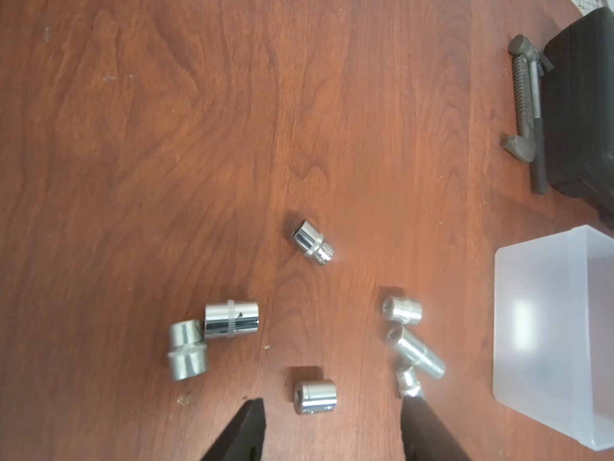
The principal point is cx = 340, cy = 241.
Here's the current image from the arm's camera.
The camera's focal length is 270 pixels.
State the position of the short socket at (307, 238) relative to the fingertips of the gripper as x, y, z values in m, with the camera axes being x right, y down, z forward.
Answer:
(-0.017, -0.057, 0.064)
